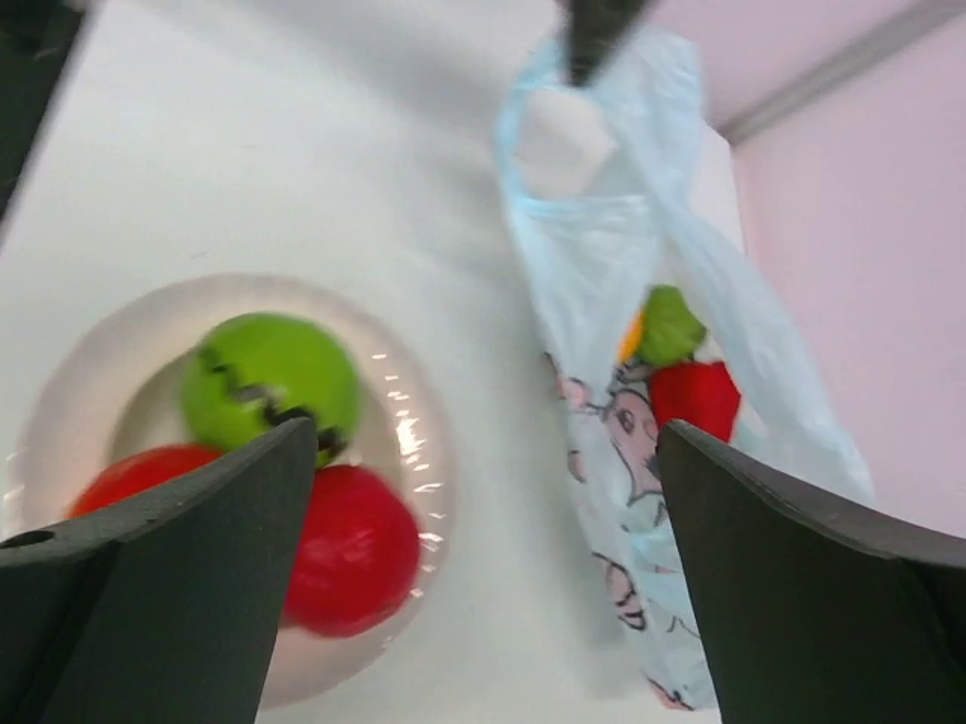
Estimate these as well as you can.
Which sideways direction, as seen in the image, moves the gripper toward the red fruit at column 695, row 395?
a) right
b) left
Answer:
a)
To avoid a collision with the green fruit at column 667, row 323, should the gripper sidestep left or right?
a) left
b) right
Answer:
a)
